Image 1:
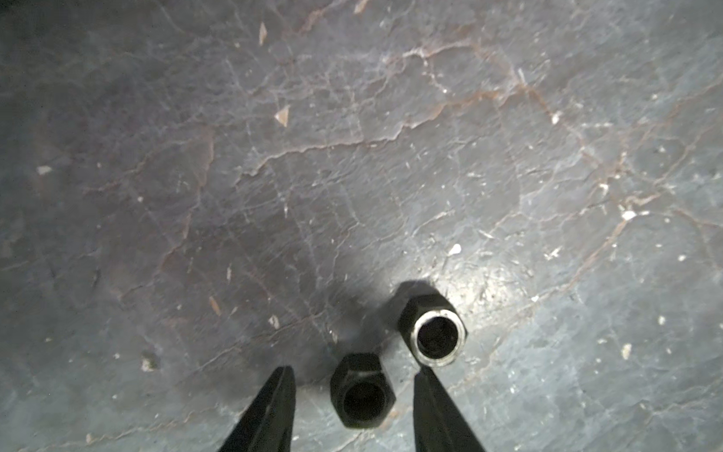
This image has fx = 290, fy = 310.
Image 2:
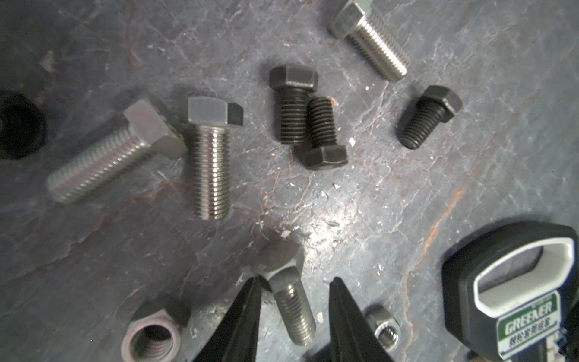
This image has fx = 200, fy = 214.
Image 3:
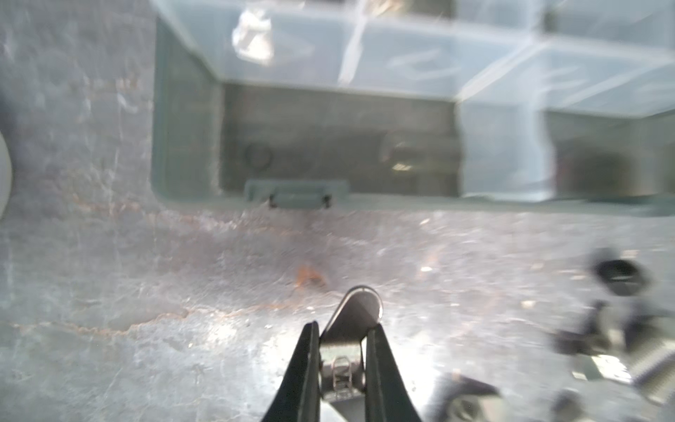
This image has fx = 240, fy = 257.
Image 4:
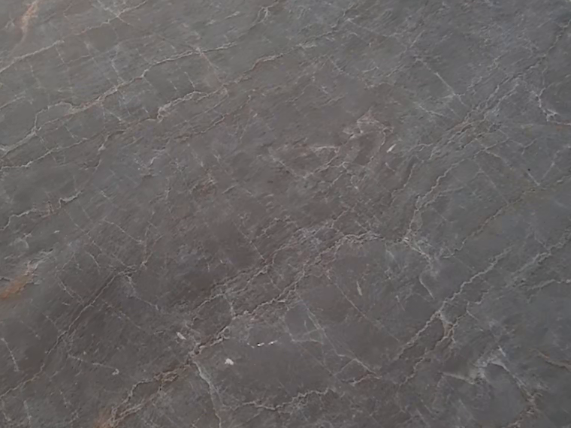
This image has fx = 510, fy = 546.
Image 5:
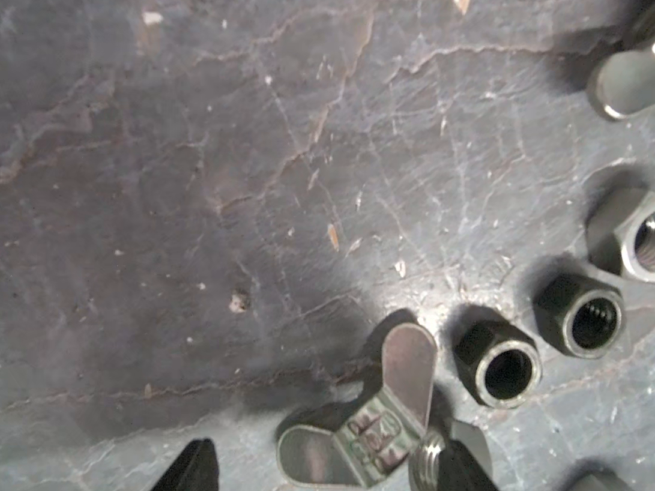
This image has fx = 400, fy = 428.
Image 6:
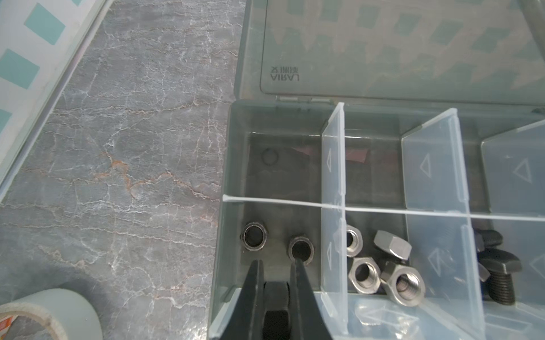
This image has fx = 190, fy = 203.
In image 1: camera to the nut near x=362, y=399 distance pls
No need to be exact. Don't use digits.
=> Four inches.
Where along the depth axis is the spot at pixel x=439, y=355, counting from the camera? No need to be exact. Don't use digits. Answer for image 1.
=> Four inches.
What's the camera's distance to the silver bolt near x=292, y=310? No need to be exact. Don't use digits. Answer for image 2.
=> Four inches.
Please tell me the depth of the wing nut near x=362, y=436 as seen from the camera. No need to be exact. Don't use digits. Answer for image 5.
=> Four inches.
